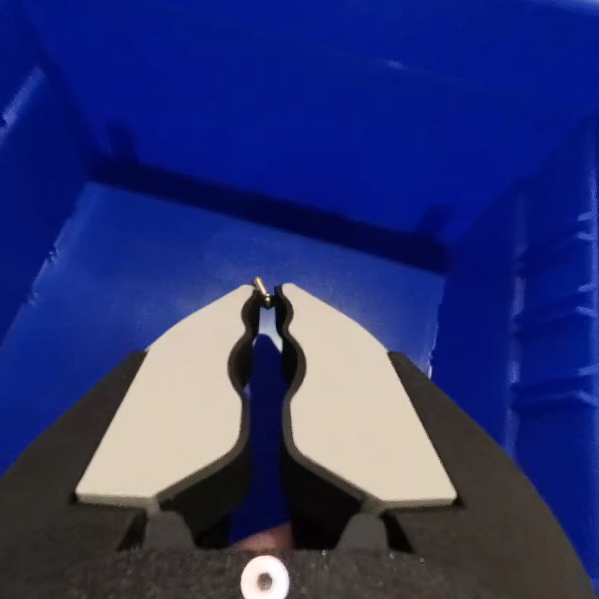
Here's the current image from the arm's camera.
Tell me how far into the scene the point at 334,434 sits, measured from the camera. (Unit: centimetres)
7.4 centimetres.
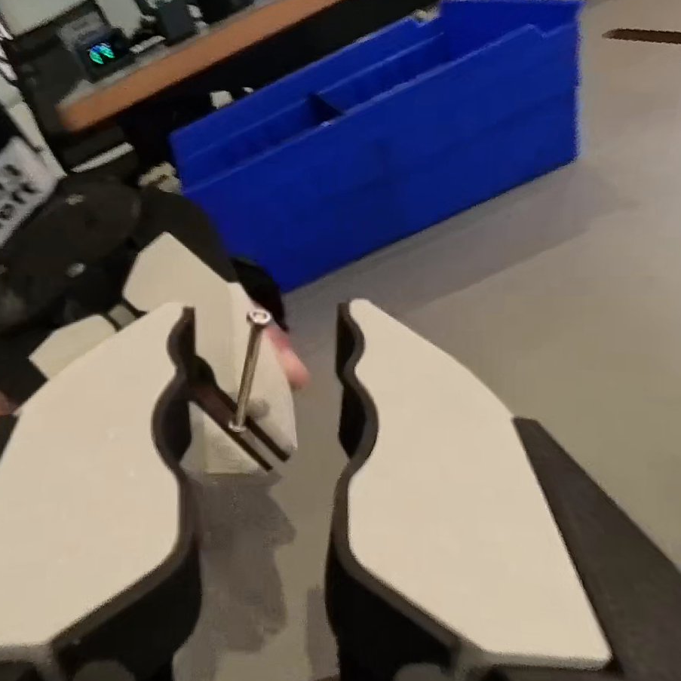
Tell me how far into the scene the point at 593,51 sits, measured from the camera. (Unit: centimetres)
63.3 centimetres.
